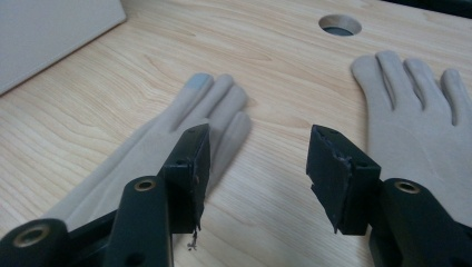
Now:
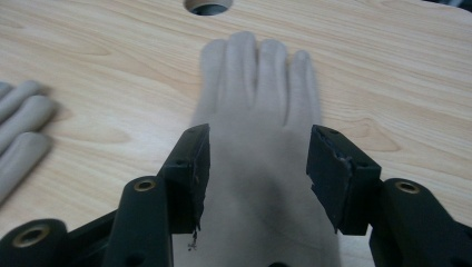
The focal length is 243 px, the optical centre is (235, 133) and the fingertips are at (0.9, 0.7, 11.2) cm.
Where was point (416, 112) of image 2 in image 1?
out of view
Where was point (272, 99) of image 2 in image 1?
[440, 104]
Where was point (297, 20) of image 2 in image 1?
[425, 45]
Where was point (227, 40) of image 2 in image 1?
[374, 56]
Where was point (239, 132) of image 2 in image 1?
[417, 127]
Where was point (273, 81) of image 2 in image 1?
[434, 91]
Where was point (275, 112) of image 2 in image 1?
[445, 114]
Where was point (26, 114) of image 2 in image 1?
[236, 98]
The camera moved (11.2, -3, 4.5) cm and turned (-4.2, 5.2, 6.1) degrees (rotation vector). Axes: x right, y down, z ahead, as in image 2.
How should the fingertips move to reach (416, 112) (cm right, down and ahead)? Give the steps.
Same point in image 1: out of view, so can't triangulate
Depth by eye: about 16.7 cm
Right of the camera: about 12.6 cm
Down from the camera: about -1.4 cm
From the fingertips = (right, down, depth) - fingertips = (12.6, -1.4, 16.7) - (0.9, 0.7, 11.2) = (11.7, -2.1, 5.5) cm
Between the fingers? no
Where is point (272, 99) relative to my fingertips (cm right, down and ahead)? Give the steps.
Same point in image 1: (440, 104)
Lens distortion: small
Corrected for the turn = (440, 104) rotated by (4.2, -5.2, -6.1) degrees = (403, 69)
Disparity in x = 403 - 272 = 131 px
Pixels from centre = 403 - 235 = 168 px
Depth = (focal length * move right - pixels from centre * move ahead) / disparity = (243 * 11.2 - 168 * 4.5) / 131 = (2721.6 - 756) / 131 = 1965.6 / 131 = 15.0 cm
Right of the camera = (x - centre x) * depth / focal length = (272 - 235) * 15.0 / 243 = 2.3 cm
Down from the camera = (y - centre y) * depth / focal length = (99 - 133) * 15.0 / 243 = -2.1 cm
From the fingertips = (right, down, depth) - fingertips = (2.3, -2.1, 15.0) - (0.9, 0.7, 11.2) = (1.4, -2.8, 3.8) cm
Between the fingers? no
